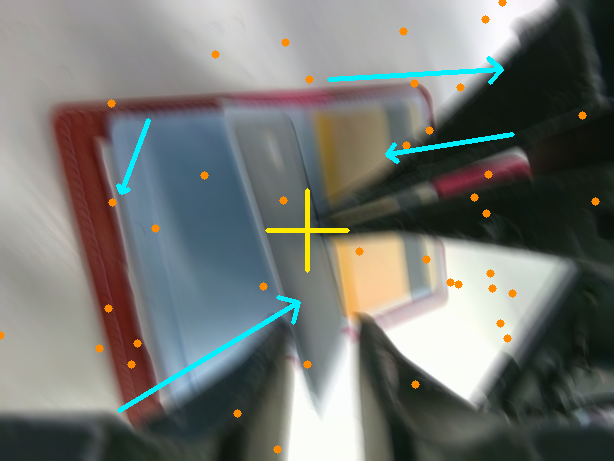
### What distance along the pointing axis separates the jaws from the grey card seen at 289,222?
2.7 cm

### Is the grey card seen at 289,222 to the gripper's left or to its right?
left

